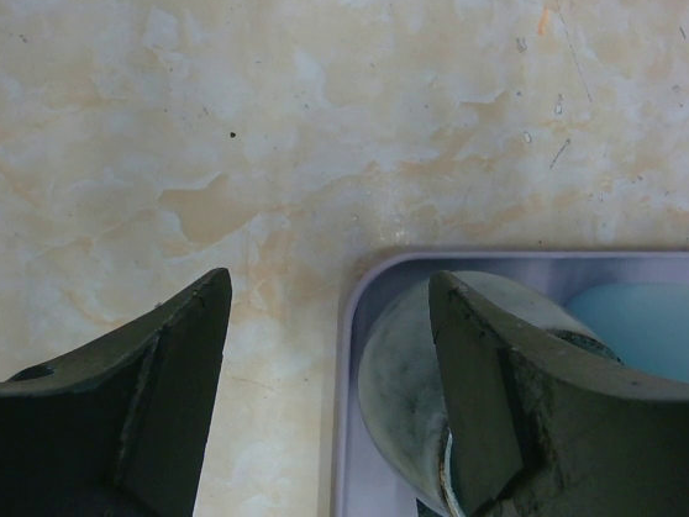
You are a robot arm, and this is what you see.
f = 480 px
(1) Which way should I jog the tool to line it up with the grey-green cup located at (401, 383), left or right?
[A] left [B] right
Solution: B
